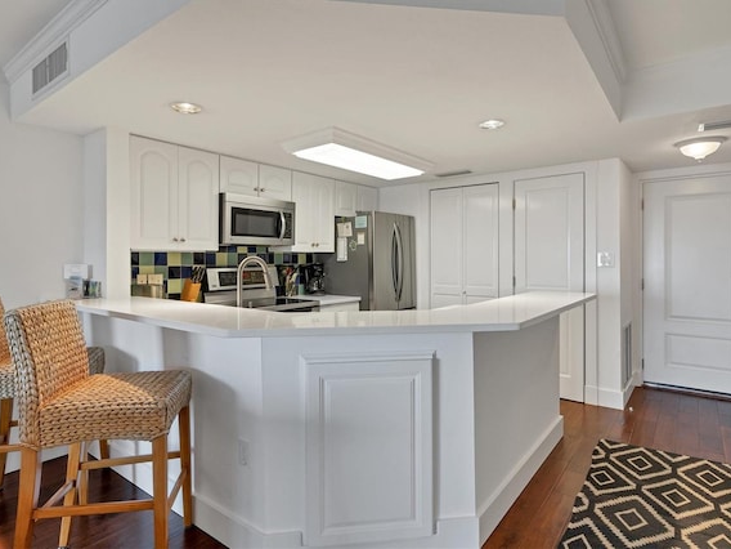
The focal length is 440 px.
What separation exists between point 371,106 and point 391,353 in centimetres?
128

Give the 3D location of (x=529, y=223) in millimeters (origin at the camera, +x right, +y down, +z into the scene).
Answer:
(1461, -452, 3937)

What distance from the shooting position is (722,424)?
10.5ft

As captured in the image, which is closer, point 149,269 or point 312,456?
point 312,456

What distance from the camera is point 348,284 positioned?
4309 millimetres

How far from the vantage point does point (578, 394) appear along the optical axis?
3756mm

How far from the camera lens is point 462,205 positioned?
14.2 ft

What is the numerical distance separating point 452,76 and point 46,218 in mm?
2480

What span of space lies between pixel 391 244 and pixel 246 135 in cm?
194

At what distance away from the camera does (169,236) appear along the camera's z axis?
294 cm

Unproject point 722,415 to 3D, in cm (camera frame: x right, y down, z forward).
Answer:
(273, 108, 338)

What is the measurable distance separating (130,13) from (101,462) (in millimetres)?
1720

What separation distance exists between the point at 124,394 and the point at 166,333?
573mm

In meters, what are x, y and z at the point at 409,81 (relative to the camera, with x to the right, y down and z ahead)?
(0.19, -0.84, 1.94)

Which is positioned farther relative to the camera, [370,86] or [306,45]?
[370,86]

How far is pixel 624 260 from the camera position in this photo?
3.68 meters

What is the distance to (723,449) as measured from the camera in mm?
2779

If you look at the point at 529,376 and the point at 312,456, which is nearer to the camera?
the point at 312,456

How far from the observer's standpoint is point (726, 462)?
8.52 ft

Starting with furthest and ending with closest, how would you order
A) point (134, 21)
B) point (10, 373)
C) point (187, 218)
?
point (187, 218), point (10, 373), point (134, 21)

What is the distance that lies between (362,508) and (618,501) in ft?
4.45

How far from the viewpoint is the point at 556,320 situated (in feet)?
9.39

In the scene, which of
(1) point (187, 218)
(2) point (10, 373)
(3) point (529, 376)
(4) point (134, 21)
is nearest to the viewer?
(4) point (134, 21)
